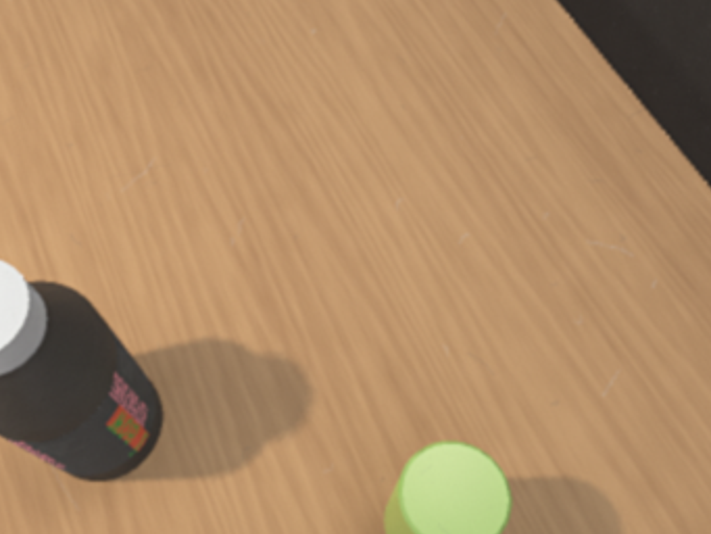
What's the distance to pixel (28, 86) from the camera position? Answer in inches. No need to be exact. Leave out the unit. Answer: 14
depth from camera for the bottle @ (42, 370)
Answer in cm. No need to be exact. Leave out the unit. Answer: 19
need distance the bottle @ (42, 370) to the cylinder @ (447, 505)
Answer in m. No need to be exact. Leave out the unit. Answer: 0.12
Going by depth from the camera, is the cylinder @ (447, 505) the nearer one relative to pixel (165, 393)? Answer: Yes
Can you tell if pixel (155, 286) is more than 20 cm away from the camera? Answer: Yes
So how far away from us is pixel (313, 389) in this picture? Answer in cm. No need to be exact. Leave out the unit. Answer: 30
